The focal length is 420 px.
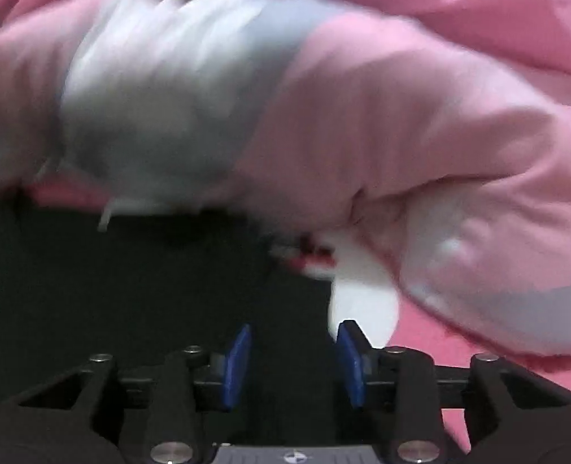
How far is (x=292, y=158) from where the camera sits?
208 mm

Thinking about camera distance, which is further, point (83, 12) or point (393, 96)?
point (83, 12)

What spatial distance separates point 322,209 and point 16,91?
8.56 inches

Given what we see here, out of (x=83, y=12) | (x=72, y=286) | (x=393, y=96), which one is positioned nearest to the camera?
(x=393, y=96)

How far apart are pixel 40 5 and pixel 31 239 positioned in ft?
0.58

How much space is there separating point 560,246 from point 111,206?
30.3 centimetres

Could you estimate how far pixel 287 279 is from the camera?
26.1 cm

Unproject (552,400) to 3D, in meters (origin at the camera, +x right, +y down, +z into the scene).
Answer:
(0.052, 0.033, 0.066)

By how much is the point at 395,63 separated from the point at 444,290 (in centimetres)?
11.6

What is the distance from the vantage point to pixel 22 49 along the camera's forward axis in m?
0.21

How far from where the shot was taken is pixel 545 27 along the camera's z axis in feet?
0.60

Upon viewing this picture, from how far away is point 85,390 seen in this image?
0.07 meters

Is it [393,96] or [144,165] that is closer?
[393,96]

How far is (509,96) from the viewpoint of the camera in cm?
15.7

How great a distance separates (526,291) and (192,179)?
0.19 m

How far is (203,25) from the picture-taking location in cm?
18.7

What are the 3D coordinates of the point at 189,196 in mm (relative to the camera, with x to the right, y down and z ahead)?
(-62, -23, 268)

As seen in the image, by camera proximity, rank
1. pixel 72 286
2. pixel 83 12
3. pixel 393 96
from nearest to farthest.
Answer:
pixel 393 96 < pixel 83 12 < pixel 72 286

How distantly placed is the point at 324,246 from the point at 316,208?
4.2 cm

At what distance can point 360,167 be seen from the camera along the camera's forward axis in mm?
199

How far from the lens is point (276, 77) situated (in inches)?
6.91

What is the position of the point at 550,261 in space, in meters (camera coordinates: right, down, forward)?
(0.124, 0.014, 0.170)
